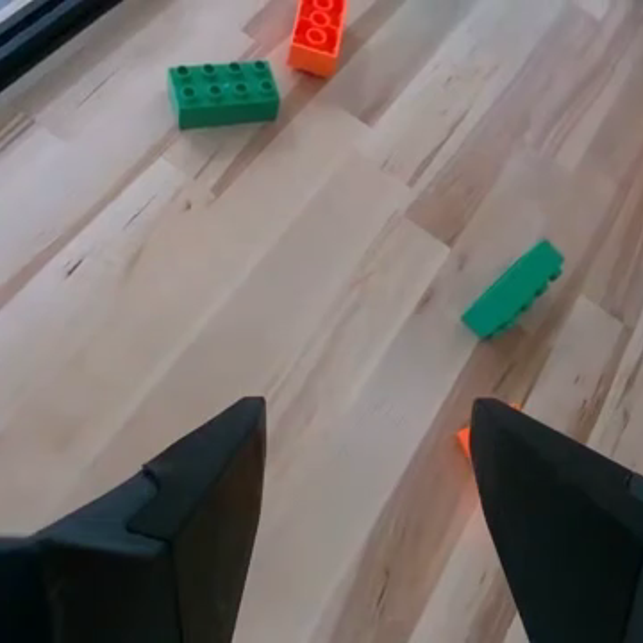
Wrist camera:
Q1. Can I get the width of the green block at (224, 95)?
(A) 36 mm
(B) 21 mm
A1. A

